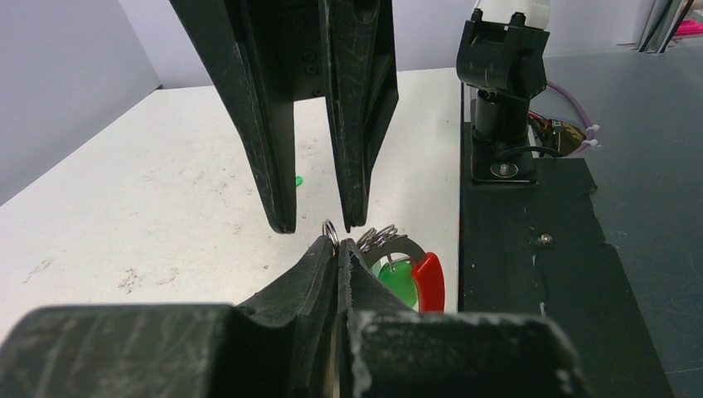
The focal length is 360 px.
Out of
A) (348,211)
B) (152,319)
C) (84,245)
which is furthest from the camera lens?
(84,245)

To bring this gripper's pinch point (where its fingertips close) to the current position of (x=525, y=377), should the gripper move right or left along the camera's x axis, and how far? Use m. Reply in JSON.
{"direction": "right", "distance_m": 0.020}

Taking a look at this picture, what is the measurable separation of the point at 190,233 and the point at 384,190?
0.804 feet

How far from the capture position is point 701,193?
0.35 meters

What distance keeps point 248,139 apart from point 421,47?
2.200 feet

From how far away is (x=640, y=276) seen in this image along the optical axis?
0.30m

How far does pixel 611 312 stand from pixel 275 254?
0.31m

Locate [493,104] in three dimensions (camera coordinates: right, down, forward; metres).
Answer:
(0.169, -0.116, 0.418)

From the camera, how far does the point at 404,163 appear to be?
473 millimetres

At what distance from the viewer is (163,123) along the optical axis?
709 mm

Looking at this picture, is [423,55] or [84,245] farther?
[423,55]

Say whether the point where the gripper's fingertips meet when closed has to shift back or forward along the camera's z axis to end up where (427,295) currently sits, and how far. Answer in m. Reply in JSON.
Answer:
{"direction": "forward", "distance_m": 0.021}

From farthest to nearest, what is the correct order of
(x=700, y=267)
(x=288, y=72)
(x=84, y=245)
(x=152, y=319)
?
(x=84, y=245)
(x=700, y=267)
(x=288, y=72)
(x=152, y=319)

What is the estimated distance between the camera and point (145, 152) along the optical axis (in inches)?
24.72

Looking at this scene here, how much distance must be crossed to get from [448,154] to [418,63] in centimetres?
34.5

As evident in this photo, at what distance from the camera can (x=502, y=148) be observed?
1.448ft

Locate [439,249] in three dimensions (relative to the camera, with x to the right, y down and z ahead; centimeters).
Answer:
(9.0, 4.6, 35.8)

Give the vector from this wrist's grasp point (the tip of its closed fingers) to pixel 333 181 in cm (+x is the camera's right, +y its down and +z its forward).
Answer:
(-1.6, -4.6, 32.1)

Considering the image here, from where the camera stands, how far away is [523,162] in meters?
0.42

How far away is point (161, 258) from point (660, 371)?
1.543 feet

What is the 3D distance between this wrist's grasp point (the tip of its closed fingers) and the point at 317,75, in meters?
0.08

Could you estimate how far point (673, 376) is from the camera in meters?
0.24

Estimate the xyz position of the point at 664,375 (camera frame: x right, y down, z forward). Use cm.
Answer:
(21.6, 11.8, 24.4)

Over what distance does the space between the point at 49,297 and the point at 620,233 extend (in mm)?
604

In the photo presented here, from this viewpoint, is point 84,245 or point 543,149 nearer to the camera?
point 543,149

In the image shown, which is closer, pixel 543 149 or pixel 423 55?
pixel 543 149

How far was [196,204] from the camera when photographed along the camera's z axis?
48.5cm
